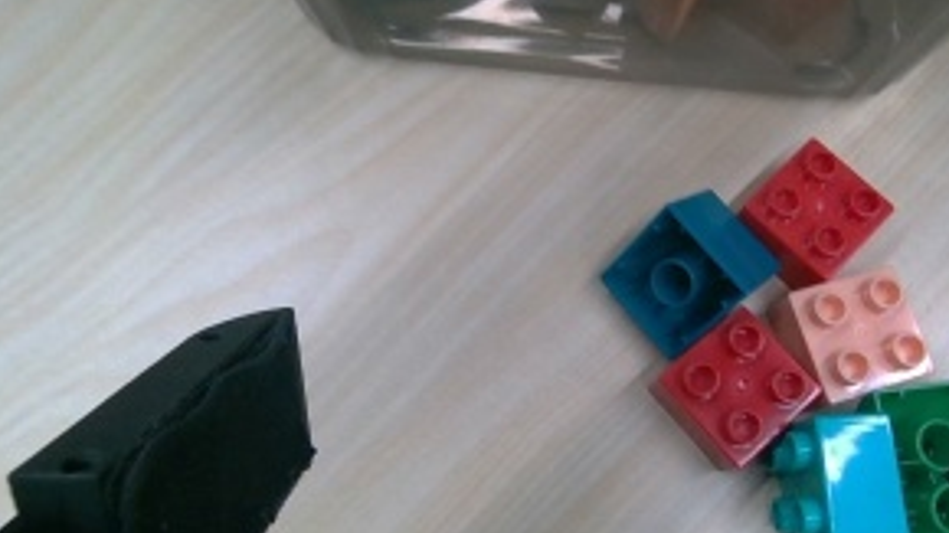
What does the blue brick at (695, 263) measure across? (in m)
0.041 meters.

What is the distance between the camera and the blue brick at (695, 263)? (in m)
0.191 meters.

